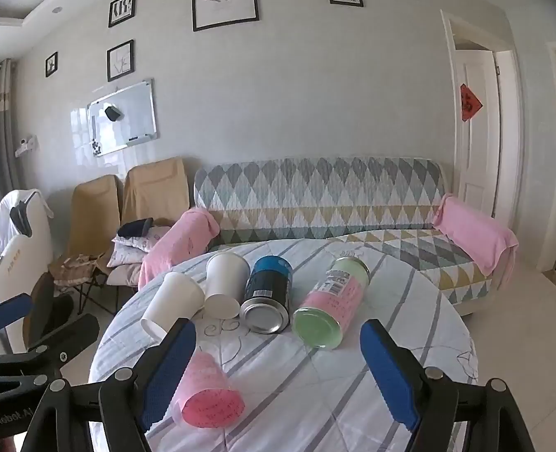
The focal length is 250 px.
**Question:** How far does pixel [121, 203] lie from the point of view of this shot, in m?
**Answer:** Approximately 1.59 m

**Question:** In this image, is pixel [394, 171] over 0.6 m away from the camera? Return a boolean.
**Answer:** True

**Question:** I'm trying to figure out if pixel [478, 199] or pixel [401, 96] is closer to the camera. Which?
**Answer:** Pixel [401, 96]

